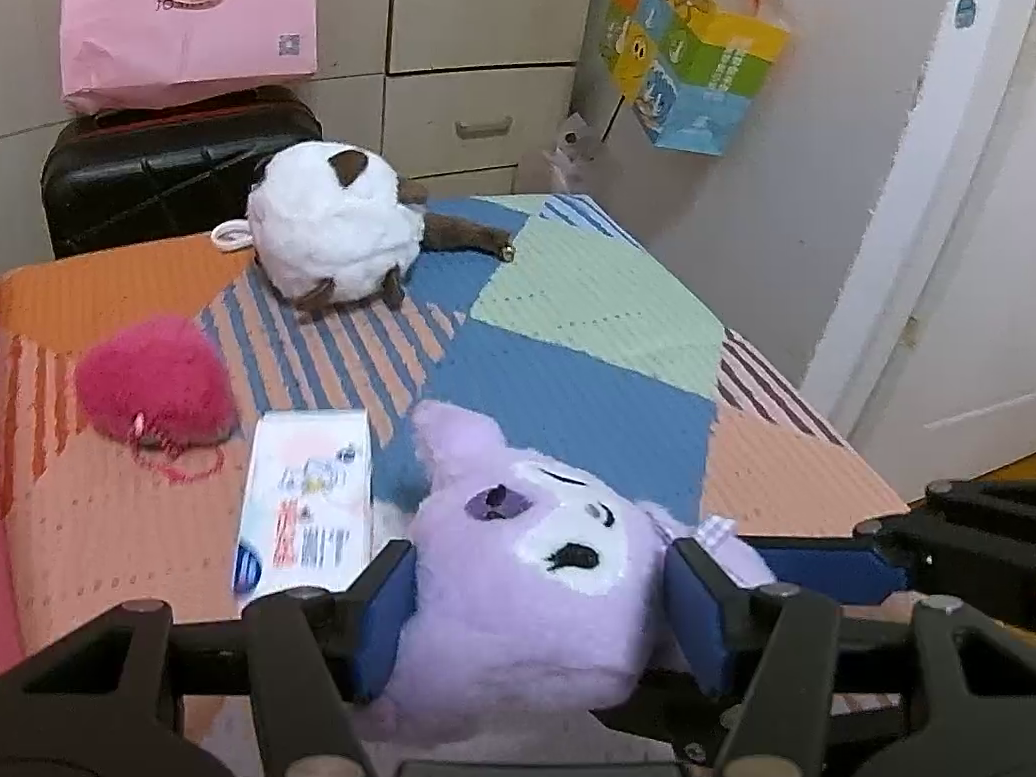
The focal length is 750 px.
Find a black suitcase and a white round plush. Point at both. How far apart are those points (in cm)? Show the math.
Black suitcase: at (171, 169), depth: about 75.1 cm
White round plush: at (336, 229), depth: about 31.2 cm
Offset in the image plane: about 37.4 cm
Depth offset = 75.1 - 31.2 = 43.9 cm
Total distance = sqrt(offset in the image plane^2 + depth offset^2) = sqrt(37.4^2 + 43.9^2) = 57.7 cm
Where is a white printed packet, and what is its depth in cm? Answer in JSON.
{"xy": [311, 509], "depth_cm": 23.2}
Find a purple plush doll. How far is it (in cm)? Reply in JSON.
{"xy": [531, 569], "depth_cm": 13.8}
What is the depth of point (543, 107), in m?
1.227
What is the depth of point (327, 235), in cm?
31.1
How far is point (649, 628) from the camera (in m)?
0.136
